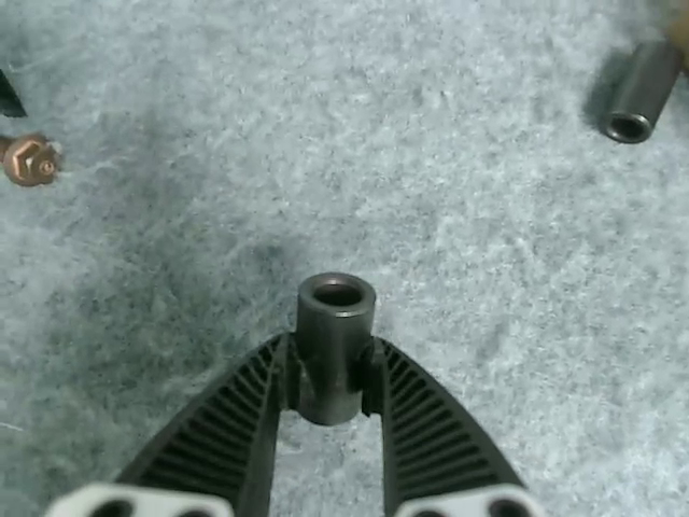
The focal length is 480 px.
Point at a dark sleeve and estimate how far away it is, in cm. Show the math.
Pixel: (336, 345)
Opposite edges: (327, 425), (338, 272)
Span in the image = √((338 − 327)² + (425 − 272)²) = 153 px
Actual span ≈ 4.1 cm
Depth = focal length × actual span / span in the image = 480 × 4.1 / 153 = 12.9 cm
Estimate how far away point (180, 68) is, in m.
0.201
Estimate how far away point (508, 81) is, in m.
0.189
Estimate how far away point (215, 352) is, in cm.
16.8
